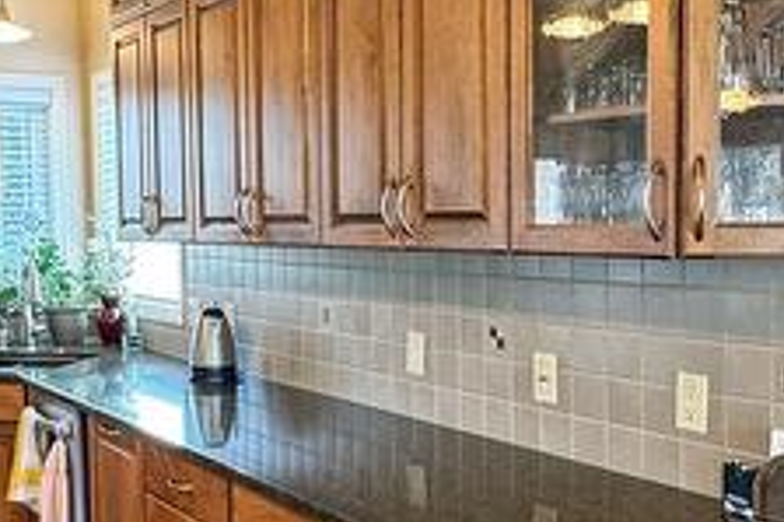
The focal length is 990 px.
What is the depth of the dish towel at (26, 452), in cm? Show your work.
Opposite edges: (32, 407), (22, 507)
True size ≈ 36.9 cm
Apparent size = √((32 - 22)² + (507 - 407)²) = 100 px
Distance from the camera = focal length × true size / apparent size = 990 × 36.9 / 100 = 365.3 cm
